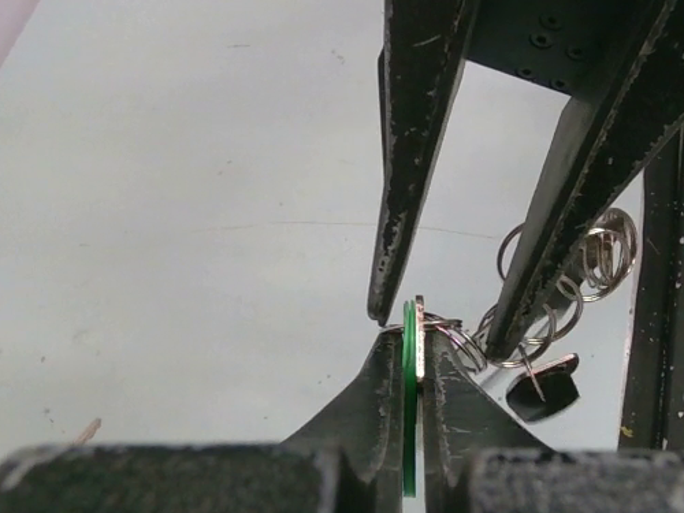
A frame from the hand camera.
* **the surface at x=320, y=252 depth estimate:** 46.8 cm
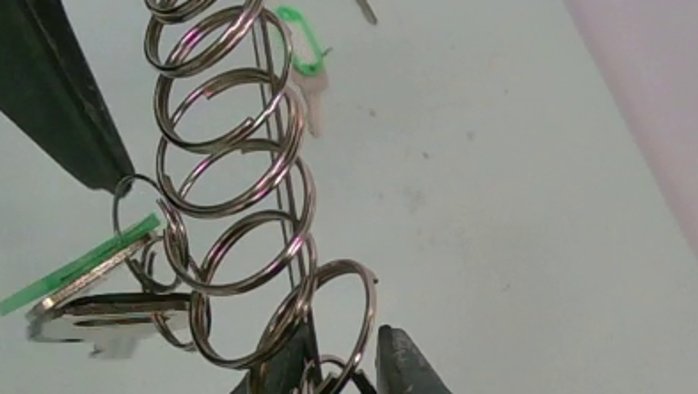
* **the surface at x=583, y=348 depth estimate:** 53.4 cm
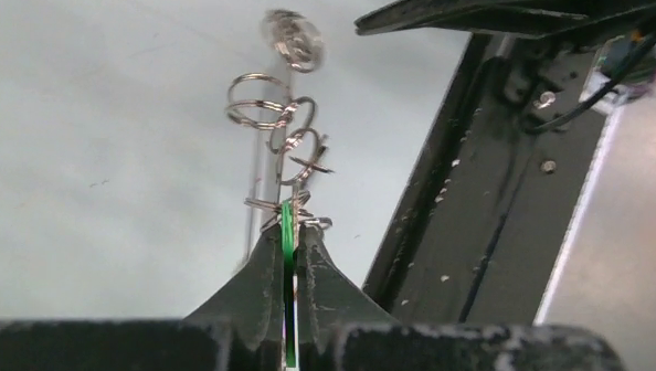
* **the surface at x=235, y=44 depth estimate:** 33.7 cm
